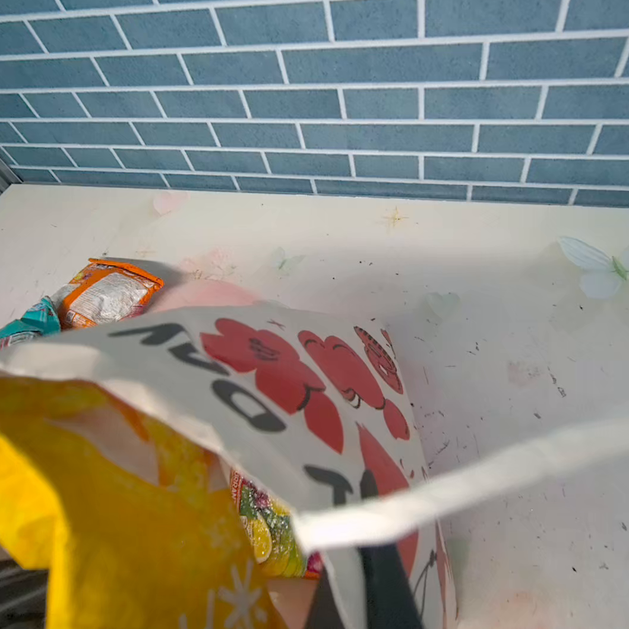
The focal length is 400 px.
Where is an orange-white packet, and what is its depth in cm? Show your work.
Pixel: (107, 293)
Edges: (52, 301), (157, 277)
Apparent size = √((157 - 52)² + (301 - 277)²) = 108 px
Real size ≈ 11.4 cm
Depth = focal length · real size / apparent size = 400 · 11.4 / 108 = 42.2 cm
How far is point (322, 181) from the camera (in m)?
0.567
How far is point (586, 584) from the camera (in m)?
0.279
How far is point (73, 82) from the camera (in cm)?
52.6
